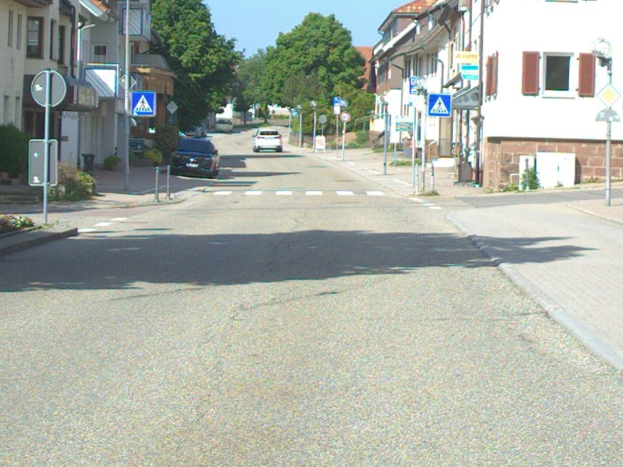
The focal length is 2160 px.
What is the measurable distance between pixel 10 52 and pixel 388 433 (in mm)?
52495

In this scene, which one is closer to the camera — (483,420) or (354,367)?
(483,420)

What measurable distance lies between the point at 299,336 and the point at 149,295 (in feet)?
17.0

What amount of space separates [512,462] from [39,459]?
2360 millimetres

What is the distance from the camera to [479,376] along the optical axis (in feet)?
49.0

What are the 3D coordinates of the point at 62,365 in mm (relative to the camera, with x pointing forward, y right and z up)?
(15575, -1791, -942)

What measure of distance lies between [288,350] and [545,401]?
3.76 metres

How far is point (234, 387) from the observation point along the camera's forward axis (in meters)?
14.2

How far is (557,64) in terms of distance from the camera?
209 ft

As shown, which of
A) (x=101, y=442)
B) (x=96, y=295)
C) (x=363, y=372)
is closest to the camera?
(x=101, y=442)

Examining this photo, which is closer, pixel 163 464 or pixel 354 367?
pixel 163 464

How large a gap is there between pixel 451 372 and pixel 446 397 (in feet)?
5.34

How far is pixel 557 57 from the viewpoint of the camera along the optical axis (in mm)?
63616

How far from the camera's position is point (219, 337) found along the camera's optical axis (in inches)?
706

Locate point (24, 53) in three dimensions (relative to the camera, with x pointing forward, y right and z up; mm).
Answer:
(65625, -8726, 5447)

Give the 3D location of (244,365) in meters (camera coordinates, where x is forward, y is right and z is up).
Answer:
(15.63, -0.48, -0.95)

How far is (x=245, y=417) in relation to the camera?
492 inches

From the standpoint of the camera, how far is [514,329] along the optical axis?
19082mm

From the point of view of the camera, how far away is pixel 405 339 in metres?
17.7

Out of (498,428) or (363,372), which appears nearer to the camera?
(498,428)

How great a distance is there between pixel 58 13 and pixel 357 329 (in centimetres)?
5356

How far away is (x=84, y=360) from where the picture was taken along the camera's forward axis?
16.0 meters

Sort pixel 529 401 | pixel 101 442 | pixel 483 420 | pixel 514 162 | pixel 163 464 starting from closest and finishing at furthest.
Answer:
pixel 163 464
pixel 101 442
pixel 483 420
pixel 529 401
pixel 514 162
